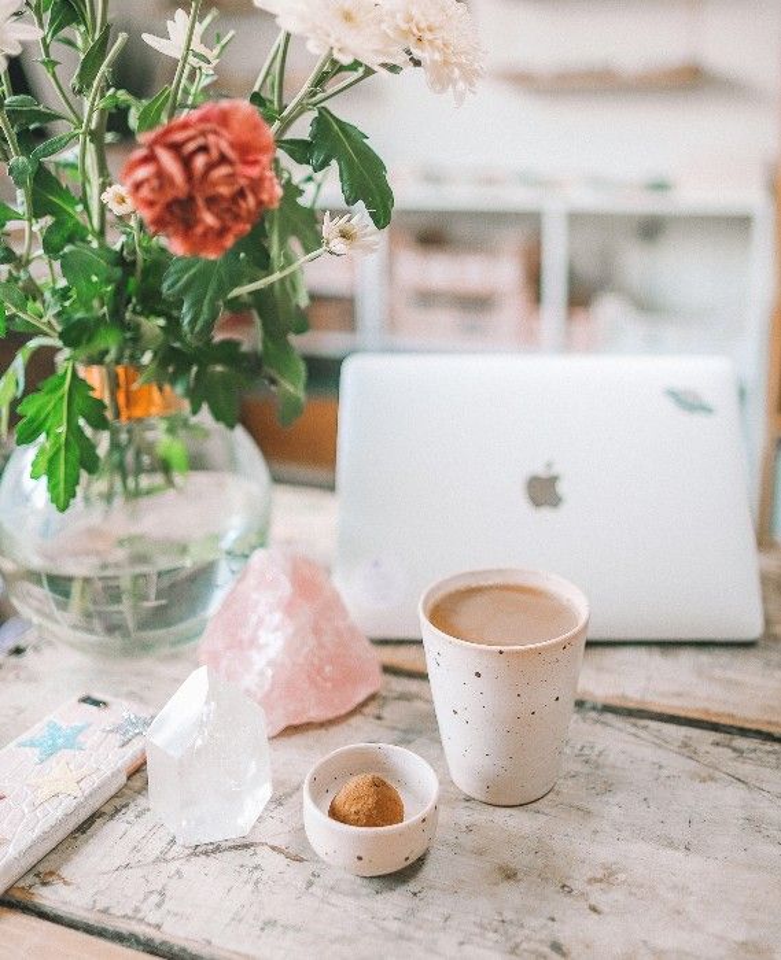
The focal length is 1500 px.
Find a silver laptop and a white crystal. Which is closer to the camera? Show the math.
Silver laptop: pixel (549, 486), depth ≈ 98.3 cm
White crystal: pixel (209, 761), depth ≈ 78.5 cm
Comparison: 78.5 < 98.3
Closer to the camera: white crystal
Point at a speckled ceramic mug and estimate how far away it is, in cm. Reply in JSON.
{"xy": [505, 696], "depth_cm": 77.6}
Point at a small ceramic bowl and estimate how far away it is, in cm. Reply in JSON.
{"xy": [372, 838], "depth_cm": 73.8}
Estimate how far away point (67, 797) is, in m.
0.797
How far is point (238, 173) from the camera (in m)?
0.669
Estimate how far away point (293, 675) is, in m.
0.881
